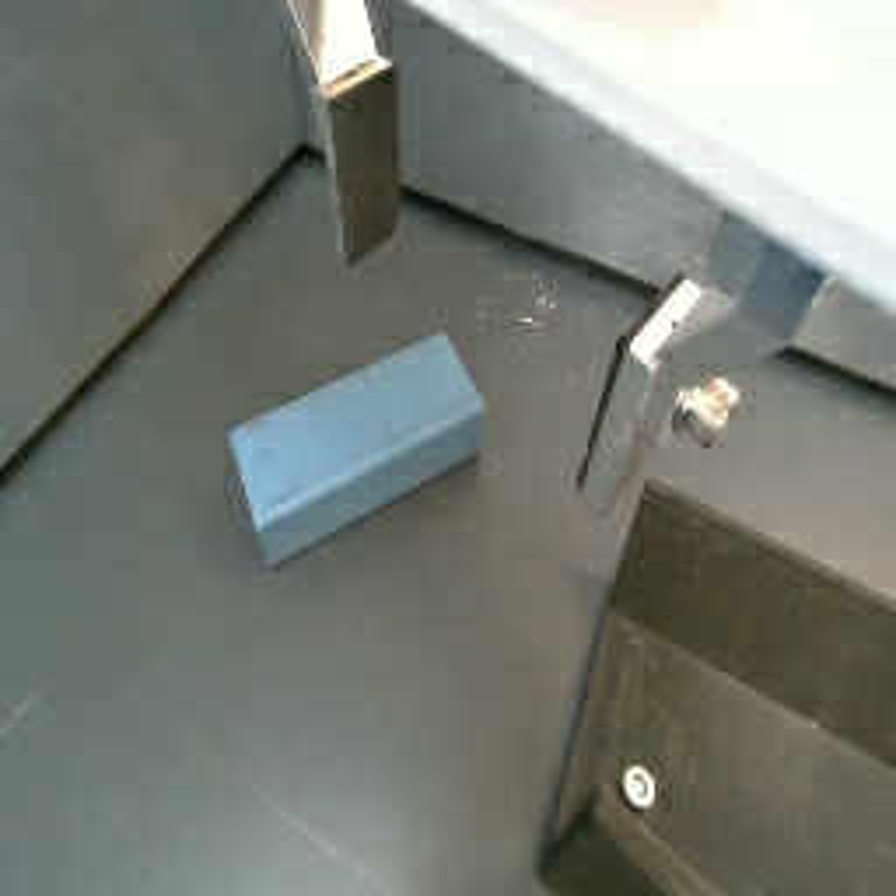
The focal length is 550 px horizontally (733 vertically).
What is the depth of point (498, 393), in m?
0.271
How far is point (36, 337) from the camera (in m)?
0.247
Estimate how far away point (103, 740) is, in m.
0.192
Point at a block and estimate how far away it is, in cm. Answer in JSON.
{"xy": [316, 463], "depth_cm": 21.7}
